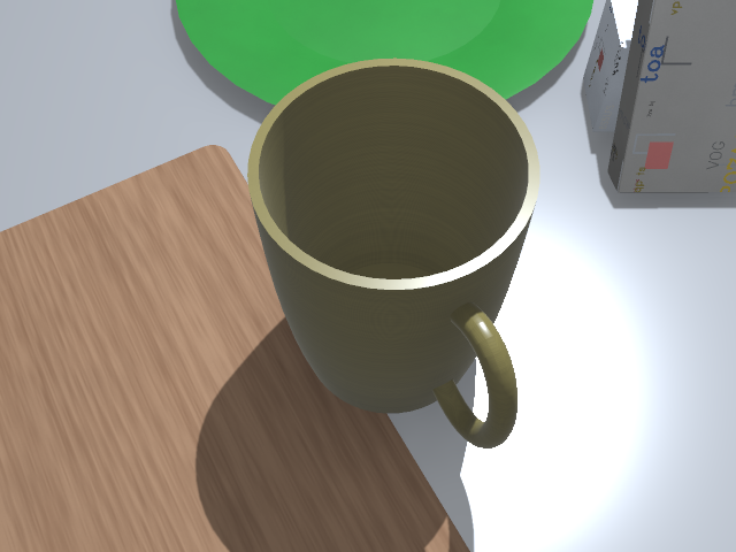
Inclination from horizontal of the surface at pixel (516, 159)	90°
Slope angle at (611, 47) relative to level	90°
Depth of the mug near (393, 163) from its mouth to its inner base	12.4 cm
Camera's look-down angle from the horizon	59°
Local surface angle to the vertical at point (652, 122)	24°
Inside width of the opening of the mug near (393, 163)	9.1 cm
